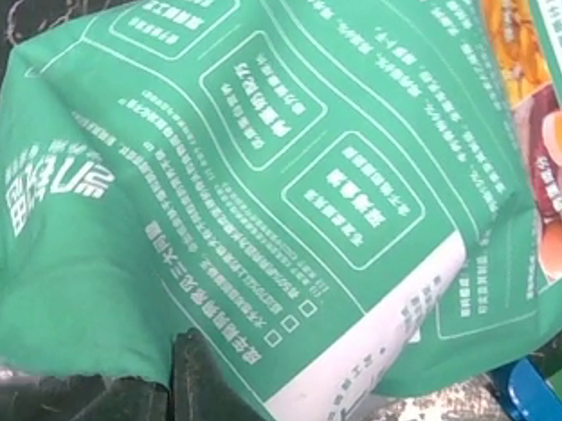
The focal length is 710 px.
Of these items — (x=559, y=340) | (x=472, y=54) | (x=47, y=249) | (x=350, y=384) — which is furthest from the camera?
(x=559, y=340)

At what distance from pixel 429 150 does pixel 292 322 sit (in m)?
0.06

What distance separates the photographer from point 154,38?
0.18 meters

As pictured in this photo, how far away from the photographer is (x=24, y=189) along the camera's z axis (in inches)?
6.14

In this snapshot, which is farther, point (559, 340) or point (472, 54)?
point (559, 340)

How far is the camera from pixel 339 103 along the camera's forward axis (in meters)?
0.19

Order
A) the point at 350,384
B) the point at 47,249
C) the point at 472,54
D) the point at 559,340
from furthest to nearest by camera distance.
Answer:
the point at 559,340 > the point at 472,54 > the point at 350,384 > the point at 47,249

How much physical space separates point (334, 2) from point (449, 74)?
1.43 inches

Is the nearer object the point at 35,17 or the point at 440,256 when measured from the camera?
the point at 440,256

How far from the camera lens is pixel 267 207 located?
6.94 inches

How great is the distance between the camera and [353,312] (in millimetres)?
175

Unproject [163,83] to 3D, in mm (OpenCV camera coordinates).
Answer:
(-30, -32, 177)

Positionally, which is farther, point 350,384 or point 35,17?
point 35,17

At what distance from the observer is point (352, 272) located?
177mm

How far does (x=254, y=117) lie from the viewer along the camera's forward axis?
7.22 inches

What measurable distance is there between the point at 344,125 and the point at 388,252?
0.114ft

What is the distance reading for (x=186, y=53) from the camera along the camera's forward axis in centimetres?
18.3

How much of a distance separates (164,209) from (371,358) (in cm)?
6.3

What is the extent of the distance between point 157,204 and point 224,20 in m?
0.06

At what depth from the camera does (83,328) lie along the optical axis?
0.421ft

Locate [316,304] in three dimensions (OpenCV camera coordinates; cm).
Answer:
(0.8, 2.3, 17.2)

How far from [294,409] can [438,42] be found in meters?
0.10

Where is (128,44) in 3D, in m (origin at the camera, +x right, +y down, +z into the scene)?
(-0.040, -0.044, 0.184)
